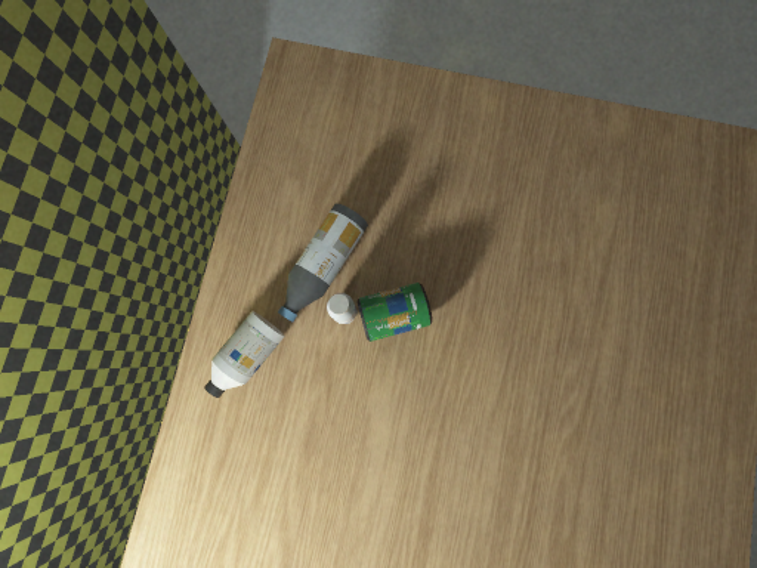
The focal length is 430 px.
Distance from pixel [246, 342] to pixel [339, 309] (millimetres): 162
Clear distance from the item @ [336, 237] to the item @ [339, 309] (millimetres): 19
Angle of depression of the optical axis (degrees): 80
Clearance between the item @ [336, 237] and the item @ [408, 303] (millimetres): 53
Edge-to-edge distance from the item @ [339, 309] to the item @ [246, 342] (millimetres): 84
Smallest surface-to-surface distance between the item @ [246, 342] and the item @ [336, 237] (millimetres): 24
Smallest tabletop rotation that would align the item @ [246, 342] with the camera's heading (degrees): 39
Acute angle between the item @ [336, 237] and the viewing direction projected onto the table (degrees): 32
